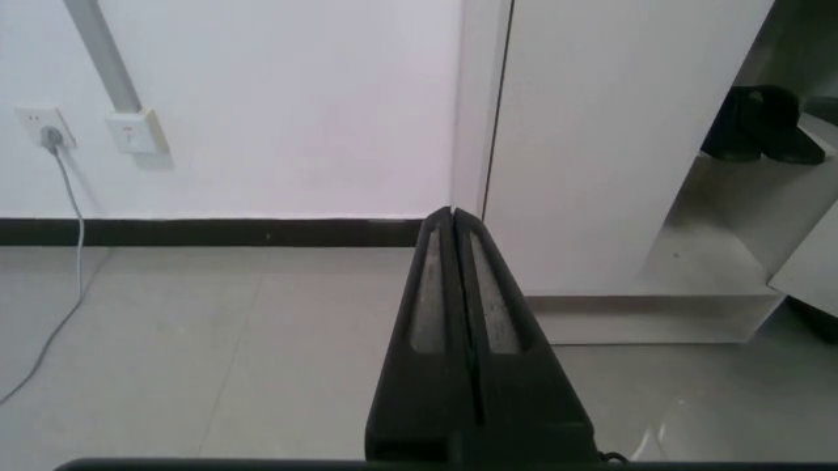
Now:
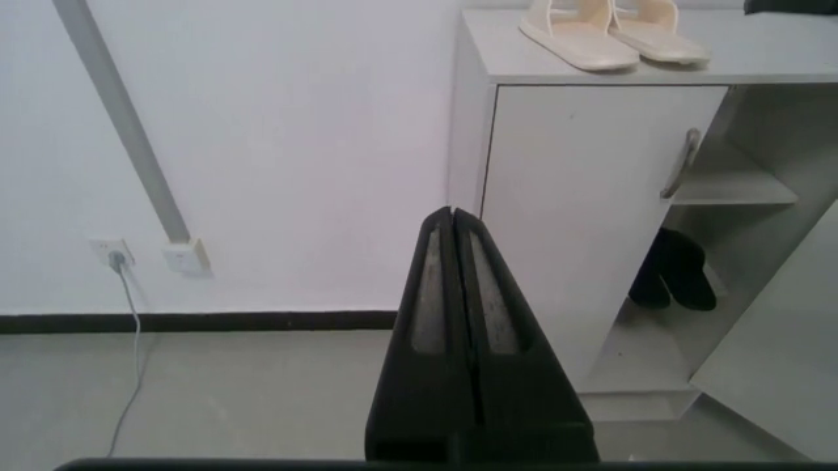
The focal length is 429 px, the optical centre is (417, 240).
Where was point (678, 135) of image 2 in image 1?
out of view
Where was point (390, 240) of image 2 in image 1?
[388, 114]
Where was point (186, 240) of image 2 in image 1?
[136, 109]
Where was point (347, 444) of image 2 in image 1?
[331, 366]
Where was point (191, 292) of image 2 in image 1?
[147, 189]
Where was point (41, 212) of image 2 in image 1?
out of view
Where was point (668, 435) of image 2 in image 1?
[735, 363]
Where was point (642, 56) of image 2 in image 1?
out of view
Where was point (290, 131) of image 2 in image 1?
out of view
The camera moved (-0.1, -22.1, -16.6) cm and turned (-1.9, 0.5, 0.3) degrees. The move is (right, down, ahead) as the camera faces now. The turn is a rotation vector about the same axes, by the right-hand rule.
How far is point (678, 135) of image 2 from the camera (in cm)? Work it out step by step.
Match in image 1: out of view, so can't triangulate
Estimated depth ≈ 44.1 cm
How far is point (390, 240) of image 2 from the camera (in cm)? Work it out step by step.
Match in image 1: (388, 114)
Lens distortion: small
Without the rotation = (388, 114) rotated by (1.9, -0.5, -0.3) degrees = (383, 98)
Parallax in y = 98 − 240 = -142 px
Pixels from centre = 98 − 240 = -142 px
Depth = (focal length × move down − pixels from centre × move ahead) ÷ parallax = (429 × (-22.1) − (-142) × (-16.6)) ÷ (-142) = (-9480.9 − 2357.2) ÷ (-142) = -11838.1 ÷ (-142) = 83.4 cm
